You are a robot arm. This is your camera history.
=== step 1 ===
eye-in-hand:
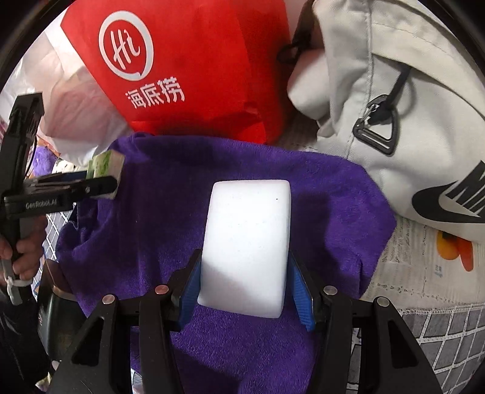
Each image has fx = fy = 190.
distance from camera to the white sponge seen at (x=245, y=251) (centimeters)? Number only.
10.2
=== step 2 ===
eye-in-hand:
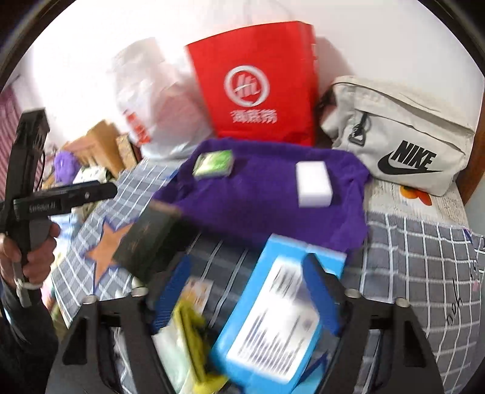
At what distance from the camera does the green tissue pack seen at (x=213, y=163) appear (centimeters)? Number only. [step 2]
35.7
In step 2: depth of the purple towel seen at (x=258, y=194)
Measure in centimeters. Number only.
32.2
